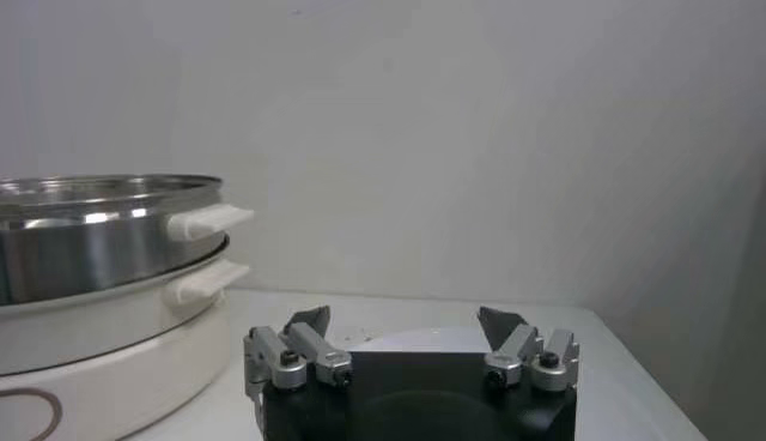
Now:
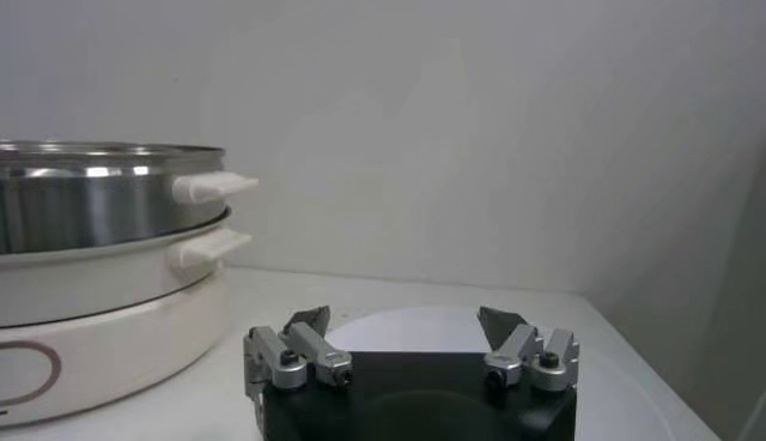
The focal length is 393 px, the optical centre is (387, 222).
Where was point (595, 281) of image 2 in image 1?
[599, 294]
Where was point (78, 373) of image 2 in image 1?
[80, 415]
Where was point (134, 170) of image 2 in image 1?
[131, 213]
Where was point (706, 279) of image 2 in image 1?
[713, 290]
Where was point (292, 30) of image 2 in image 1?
[287, 55]
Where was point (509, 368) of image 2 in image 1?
on the gripper
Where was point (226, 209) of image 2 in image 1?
[225, 239]
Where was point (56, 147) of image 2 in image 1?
[58, 184]
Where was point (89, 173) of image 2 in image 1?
[86, 219]
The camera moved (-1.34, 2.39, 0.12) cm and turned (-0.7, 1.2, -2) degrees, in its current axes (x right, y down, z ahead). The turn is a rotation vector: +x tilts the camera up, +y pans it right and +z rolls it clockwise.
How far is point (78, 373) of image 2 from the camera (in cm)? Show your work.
Match in image 1: (80, 415)
Lens distortion: small
Corrected for the turn = (80, 415) rotated by (0.7, -1.2, 2) degrees = (62, 401)
Shift in y = 401 − 373 = 28 px
Pixels from centre = 401 − 222 = 179 px
Depth = (focal length × move down − pixels from centre × move ahead) / shift = (393 × 2.39 − 179 × 0.12) / 28 = (939.27 − 21.48) / 28 = 917.79 / 28 = 32.8 cm
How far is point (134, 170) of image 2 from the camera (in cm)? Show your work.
Match in image 1: (131, 213)
Lens distortion: small
Corrected for the turn = (131, 213) rotated by (0.7, -1.2, 2) degrees = (120, 199)
Shift in y = 199 − 170 = 29 px
Pixels from centre = 199 − 222 = -23 px
Depth = (focal length × move down − pixels from centre × move ahead) / shift = (393 × 2.39 − (-23) × 0.12) / 29 = (939.27 − (-2.76)) / 29 = 942.03 / 29 = 32.5 cm
